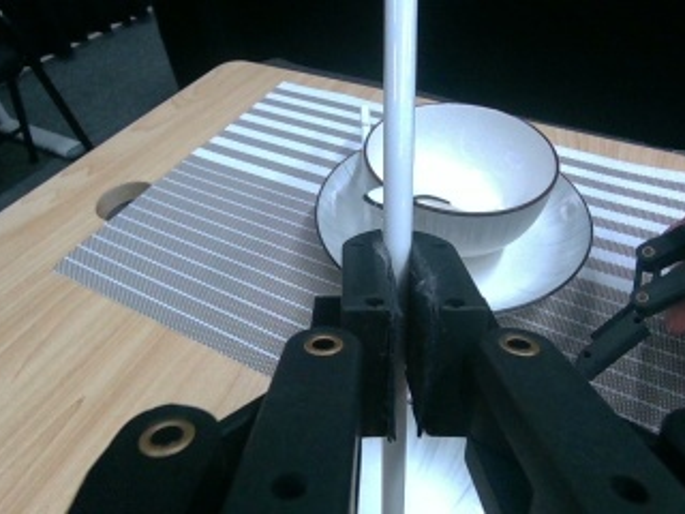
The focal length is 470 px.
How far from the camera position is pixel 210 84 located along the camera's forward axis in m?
0.51

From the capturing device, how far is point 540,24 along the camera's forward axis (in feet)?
3.86

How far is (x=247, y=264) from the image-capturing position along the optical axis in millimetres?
324

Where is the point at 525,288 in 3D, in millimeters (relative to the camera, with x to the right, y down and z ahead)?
(112, 19, 282)

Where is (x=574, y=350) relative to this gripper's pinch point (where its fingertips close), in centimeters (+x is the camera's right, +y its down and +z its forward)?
(12.3, 4.6, 15.2)

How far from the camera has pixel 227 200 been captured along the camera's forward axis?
14.64 inches

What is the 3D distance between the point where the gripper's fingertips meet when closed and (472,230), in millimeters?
148

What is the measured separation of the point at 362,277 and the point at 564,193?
27.5 cm

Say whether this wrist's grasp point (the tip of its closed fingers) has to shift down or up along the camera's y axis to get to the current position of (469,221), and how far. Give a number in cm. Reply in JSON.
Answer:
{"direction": "up", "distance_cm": 2.6}

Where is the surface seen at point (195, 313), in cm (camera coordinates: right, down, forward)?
(-9.3, 3.6, 29.6)

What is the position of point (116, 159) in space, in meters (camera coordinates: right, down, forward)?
(-0.202, -0.087, 0.418)

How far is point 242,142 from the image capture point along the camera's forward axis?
16.79 inches

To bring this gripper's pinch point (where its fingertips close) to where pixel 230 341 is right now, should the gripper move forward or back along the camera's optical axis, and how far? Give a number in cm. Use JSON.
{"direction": "forward", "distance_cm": 16.7}

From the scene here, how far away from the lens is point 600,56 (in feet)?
3.81

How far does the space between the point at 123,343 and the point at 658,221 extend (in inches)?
14.79

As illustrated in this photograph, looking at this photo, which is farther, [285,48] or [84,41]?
[84,41]

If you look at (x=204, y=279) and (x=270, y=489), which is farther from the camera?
(x=204, y=279)

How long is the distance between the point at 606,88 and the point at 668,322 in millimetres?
1208

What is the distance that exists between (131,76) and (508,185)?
194.6 centimetres

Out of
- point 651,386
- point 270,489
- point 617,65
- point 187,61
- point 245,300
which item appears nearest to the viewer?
point 270,489

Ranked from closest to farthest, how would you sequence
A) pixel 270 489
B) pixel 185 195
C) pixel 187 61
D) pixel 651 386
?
pixel 270 489, pixel 651 386, pixel 185 195, pixel 187 61

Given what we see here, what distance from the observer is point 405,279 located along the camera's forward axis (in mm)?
99

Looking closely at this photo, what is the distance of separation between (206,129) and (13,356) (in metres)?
0.25

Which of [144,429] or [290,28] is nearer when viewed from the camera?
[144,429]

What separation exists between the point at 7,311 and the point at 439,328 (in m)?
0.33

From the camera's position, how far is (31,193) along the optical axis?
390 mm

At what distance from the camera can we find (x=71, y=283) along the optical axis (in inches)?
12.58
